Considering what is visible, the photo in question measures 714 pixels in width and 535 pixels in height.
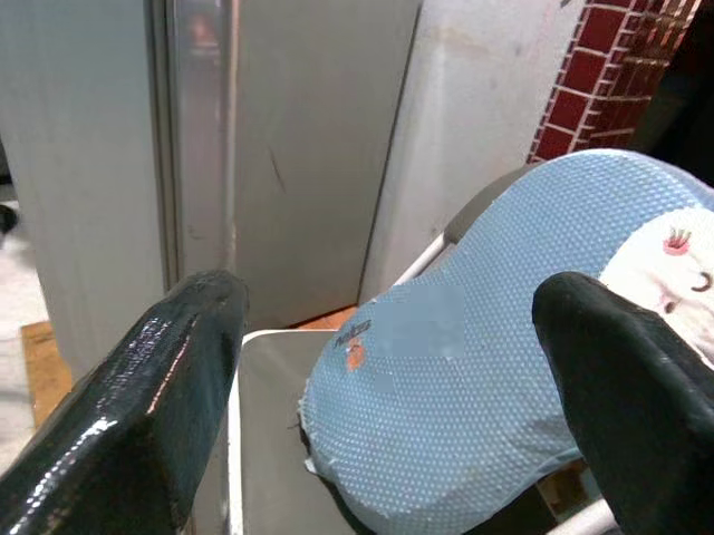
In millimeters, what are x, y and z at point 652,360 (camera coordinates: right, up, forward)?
(44, -15, 67)

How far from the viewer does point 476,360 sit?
47.1 cm

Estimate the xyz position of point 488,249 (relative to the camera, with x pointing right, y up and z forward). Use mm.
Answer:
(157, 15, 535)

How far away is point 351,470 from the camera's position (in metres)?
0.48

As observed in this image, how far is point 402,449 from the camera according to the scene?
18.42 inches

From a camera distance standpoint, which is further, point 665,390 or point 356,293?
point 356,293

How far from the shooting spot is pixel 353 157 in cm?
89.8

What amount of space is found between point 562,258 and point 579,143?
305 millimetres

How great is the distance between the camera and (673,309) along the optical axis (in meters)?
0.36

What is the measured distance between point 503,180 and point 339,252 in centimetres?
44.0

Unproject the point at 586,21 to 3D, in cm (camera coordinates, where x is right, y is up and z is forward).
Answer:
(32.5, 34.0, 62.9)

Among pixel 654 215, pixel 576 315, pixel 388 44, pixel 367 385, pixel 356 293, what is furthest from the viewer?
pixel 356 293

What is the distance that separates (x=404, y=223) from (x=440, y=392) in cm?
57.9

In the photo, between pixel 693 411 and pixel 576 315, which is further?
pixel 576 315

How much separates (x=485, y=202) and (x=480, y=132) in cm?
21.5

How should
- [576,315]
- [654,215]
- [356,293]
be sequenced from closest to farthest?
[576,315] → [654,215] → [356,293]

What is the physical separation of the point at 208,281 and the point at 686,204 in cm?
44.3

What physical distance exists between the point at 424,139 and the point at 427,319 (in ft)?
1.64

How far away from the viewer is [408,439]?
0.47 metres

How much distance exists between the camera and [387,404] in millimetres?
508

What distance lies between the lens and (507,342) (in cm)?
45.7

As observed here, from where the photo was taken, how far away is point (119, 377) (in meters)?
0.06

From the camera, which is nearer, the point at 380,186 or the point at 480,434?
the point at 480,434
